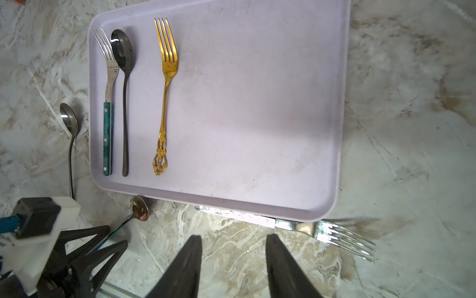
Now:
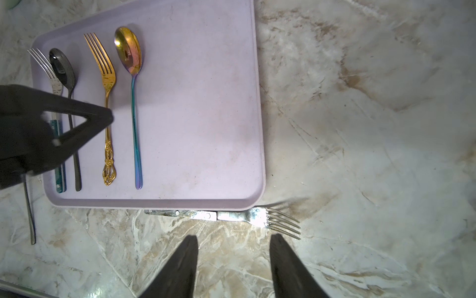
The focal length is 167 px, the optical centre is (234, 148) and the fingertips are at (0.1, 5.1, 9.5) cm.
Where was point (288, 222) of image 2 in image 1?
[354, 240]
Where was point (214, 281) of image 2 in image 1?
[260, 286]
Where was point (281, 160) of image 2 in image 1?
[353, 176]
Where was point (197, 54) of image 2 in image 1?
[273, 52]
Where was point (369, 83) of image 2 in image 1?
[471, 108]
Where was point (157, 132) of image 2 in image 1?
[217, 129]
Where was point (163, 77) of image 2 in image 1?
[230, 72]
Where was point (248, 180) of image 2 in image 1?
[313, 192]
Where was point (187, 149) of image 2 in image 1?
[248, 150]
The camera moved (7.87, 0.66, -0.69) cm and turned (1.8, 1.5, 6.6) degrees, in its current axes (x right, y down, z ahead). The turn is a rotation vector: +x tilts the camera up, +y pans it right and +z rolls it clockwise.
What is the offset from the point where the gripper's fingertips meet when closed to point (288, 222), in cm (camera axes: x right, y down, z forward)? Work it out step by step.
Same point in image 1: (354, 240)
Lens distortion: small
Without the rotation = (354, 240) rotated by (-1.8, -1.5, -6.6) degrees = (359, 231)
Parallax in x = 359 - 288 = 71 px
Pixels from centre = 359 - 234 = 125 px
Depth = (focal length · move right - pixels from centre · move ahead) / parallax = (167 · 7.87 - 125 · (-0.69)) / 71 = (1314.29 - (-86.25)) / 71 = 1400.54 / 71 = 19.7 cm
Right of the camera ≈ 6.4 cm
Down from the camera ≈ 8.2 cm
Offset = (right, down, depth) - fingertips = (6.4, 8.2, 19.7) - (0.1, 5.1, 9.5) = (6.3, 3.1, 10.2) cm
Between the fingers? no
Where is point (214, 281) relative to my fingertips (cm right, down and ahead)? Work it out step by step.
Same point in image 1: (260, 286)
Lens distortion: small
Without the rotation = (260, 286) rotated by (-1.8, -1.5, -6.6) degrees = (272, 291)
Parallax in x = 272 - 214 = 58 px
Pixels from centre = 272 - 234 = 38 px
Depth = (focal length · move right - pixels from centre · move ahead) / parallax = (167 · 7.87 - 38 · (-0.69)) / 58 = (1314.29 - (-26.22)) / 58 = 1340.51 / 58 = 23.1 cm
Right of the camera ≈ -2.8 cm
Down from the camera ≈ 17.3 cm
Offset = (right, down, depth) - fingertips = (-2.8, 17.3, 23.1) - (0.1, 5.1, 9.5) = (-2.9, 12.2, 13.6) cm
Between the fingers? no
